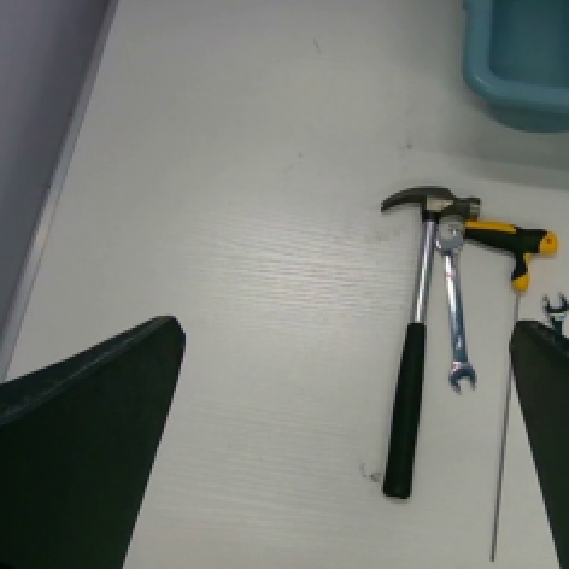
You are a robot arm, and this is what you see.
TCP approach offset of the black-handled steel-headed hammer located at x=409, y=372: 4.8 inches.
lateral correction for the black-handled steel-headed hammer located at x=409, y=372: Right.
